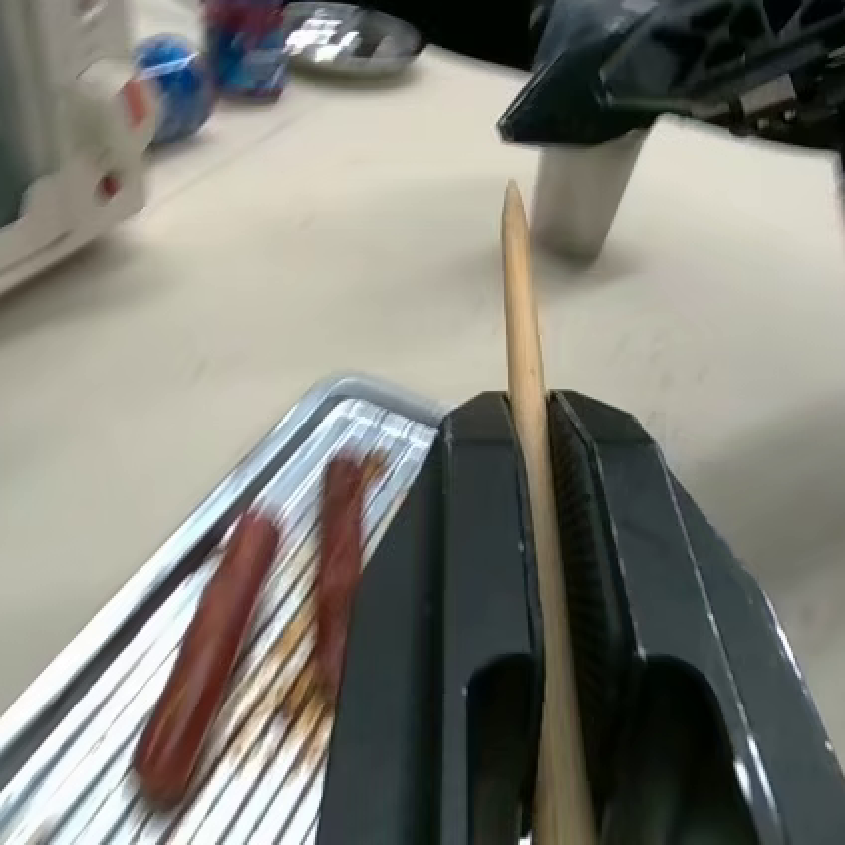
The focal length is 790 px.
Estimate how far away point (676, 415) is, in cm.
36.6
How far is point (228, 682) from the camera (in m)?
0.218
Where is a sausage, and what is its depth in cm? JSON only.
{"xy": [176, 734], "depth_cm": 20.0}
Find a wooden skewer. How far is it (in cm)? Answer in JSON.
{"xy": [564, 814], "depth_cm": 6.4}
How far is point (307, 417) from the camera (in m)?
0.310
